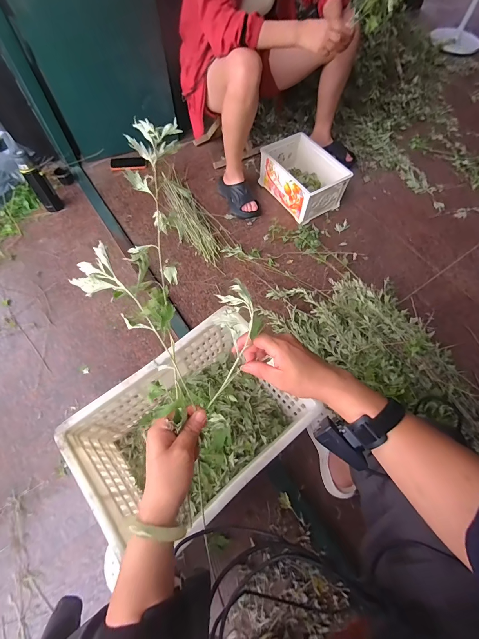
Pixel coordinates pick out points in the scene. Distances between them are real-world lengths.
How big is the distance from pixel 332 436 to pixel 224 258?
2.894ft

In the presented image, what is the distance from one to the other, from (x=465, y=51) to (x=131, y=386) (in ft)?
8.124

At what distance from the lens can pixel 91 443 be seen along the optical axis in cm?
68.2

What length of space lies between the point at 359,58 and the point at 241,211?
985 millimetres

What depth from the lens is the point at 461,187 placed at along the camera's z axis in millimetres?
1259

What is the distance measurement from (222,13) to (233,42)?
7.2 cm

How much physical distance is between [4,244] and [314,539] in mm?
1508

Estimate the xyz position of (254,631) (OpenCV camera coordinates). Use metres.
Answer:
(0.033, 0.680, 0.629)

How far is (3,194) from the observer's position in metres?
1.239

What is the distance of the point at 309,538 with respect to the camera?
707mm

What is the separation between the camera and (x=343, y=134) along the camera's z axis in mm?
1468

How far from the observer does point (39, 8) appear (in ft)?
3.152

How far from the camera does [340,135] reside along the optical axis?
1470 mm

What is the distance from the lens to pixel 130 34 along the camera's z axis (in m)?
1.086

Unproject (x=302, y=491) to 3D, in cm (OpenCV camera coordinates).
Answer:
(16.6, 45.6, 76.7)

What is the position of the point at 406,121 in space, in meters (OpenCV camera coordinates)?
(0.849, -1.009, 1.470)

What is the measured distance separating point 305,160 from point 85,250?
1.013 meters

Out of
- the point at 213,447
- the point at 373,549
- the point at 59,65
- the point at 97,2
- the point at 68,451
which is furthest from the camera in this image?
the point at 59,65

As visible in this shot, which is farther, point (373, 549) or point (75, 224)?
point (75, 224)

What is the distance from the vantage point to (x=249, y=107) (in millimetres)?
912

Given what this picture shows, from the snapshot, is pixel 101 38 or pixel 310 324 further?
pixel 101 38

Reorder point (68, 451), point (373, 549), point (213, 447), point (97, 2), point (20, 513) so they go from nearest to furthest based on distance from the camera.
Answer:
point (373, 549) < point (68, 451) < point (213, 447) < point (20, 513) < point (97, 2)
